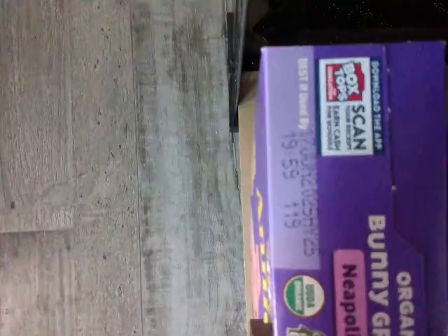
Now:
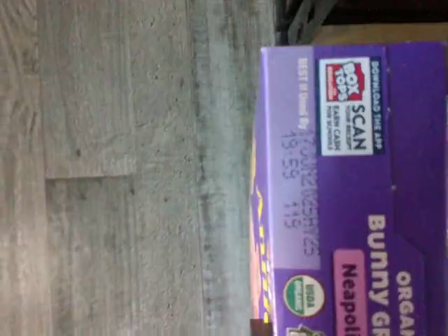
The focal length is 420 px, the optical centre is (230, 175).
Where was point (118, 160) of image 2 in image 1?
[54, 213]
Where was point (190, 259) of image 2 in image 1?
[130, 324]
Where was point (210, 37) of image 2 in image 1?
[157, 79]
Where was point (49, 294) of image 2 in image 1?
out of view
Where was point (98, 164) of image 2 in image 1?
[33, 217]
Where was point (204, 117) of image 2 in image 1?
[150, 165]
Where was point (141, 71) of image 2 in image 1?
[82, 117]
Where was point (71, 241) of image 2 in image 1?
[1, 301]
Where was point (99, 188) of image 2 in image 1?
[32, 244]
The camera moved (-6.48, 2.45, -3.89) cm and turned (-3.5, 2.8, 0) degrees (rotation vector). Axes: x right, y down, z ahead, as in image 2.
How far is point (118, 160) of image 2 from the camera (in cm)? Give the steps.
Same point in image 1: (54, 213)
Lens distortion: small
Without the rotation = (54, 213) rotated by (3.5, -2.8, 0) degrees = (30, 188)
Parallax in x = 30 - 118 = -88 px
Pixels from centre = 30 - 230 = -200 px
Depth = (focal length * move right - pixels from centre * move ahead) / parallax = (420 * (-6.48) - (-200) * (-3.89)) / (-88) = (-2721.6 - 778) / (-88) = -3499.6 / (-88) = 39.8 cm
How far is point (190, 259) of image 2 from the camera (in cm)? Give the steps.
Same point in image 1: (130, 324)
Lens distortion: small
Without the rotation = (130, 324) rotated by (3.5, -2.8, 0) degrees = (110, 297)
Parallax in x = 110 - 190 = -80 px
Pixels from centre = 110 - 230 = -120 px
Depth = (focal length * move right - pixels from centre * move ahead) / parallax = (420 * (-6.48) - (-120) * (-3.89)) / (-80) = (-2721.6 - 466.8) / (-80) = -3188.4 / (-80) = 39.9 cm
